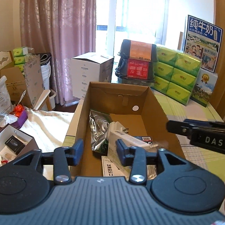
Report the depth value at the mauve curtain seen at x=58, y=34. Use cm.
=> 119 cm
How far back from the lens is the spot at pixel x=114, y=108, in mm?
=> 490 mm
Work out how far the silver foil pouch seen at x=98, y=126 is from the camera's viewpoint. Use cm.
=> 39 cm
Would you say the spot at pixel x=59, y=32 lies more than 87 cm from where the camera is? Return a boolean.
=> true
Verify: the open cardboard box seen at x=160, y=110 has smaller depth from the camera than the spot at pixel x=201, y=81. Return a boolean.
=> true
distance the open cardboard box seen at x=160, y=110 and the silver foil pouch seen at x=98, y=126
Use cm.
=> 19 cm
